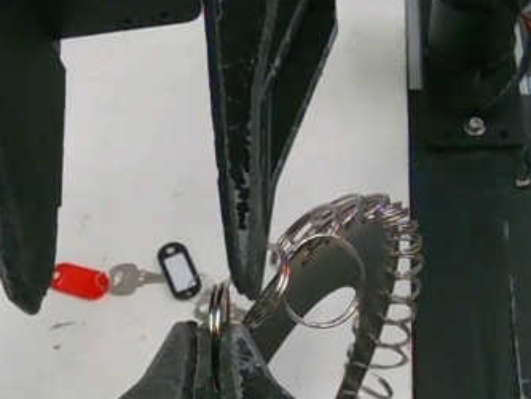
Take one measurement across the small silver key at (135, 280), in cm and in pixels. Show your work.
Actual size ≈ 3.8 cm
Edge pixels: (109, 280), (165, 280)
Size in pixels = 165 − 109 = 56 px
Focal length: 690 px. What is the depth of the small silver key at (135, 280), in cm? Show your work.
Depth = focal length × actual size / size in pixels = 690 × 3.8 / 56 = 46.8 cm
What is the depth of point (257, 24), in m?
0.111
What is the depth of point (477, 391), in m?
0.395
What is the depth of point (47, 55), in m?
0.158
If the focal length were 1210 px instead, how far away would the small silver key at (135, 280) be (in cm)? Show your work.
Depth = focal length × actual size / size in pixels = 1210 × 3.8 / 56 = 82.1 cm
